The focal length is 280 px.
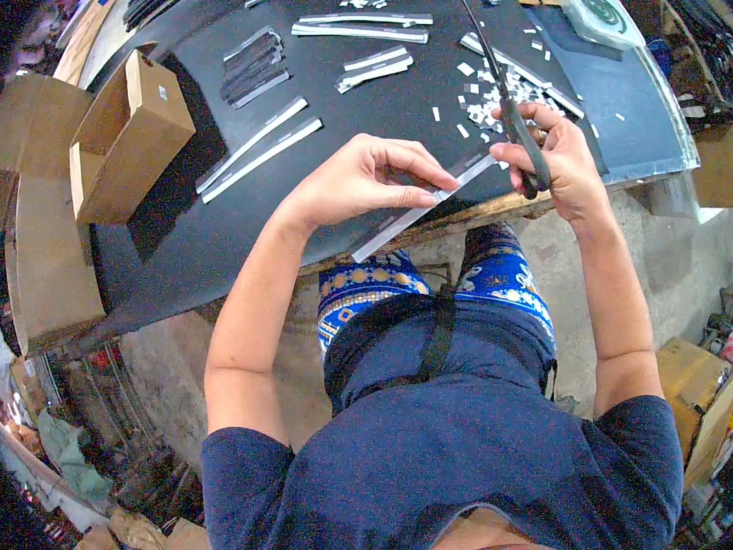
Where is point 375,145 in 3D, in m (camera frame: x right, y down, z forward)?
(0.006, -0.103, 0.208)

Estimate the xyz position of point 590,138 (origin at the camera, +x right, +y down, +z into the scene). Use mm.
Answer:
(306, -191, 263)

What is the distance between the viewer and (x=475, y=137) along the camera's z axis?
29.7 centimetres

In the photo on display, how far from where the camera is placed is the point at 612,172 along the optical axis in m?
0.264

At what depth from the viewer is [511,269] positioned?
0.431 m

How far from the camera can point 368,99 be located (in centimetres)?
30.8

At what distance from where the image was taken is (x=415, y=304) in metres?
0.401

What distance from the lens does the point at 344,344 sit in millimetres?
405

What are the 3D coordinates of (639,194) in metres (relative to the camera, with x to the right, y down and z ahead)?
(1.371, -0.412, 0.864)

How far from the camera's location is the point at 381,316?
40.3 centimetres

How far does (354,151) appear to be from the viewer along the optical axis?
0.679 ft

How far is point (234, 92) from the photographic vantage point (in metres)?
0.328
